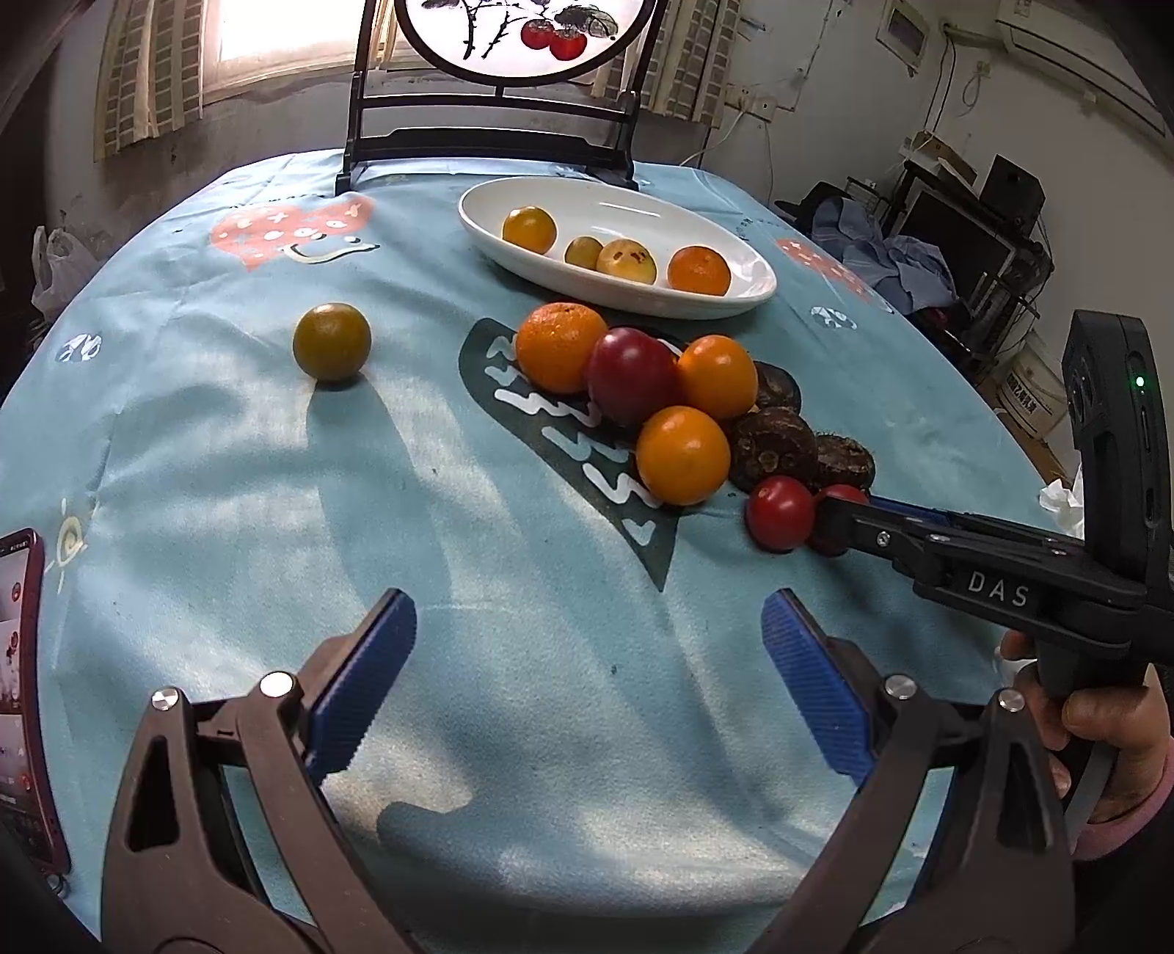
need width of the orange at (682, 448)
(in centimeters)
3.7
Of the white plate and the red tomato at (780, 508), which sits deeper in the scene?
white plate
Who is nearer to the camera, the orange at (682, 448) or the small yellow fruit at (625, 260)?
orange
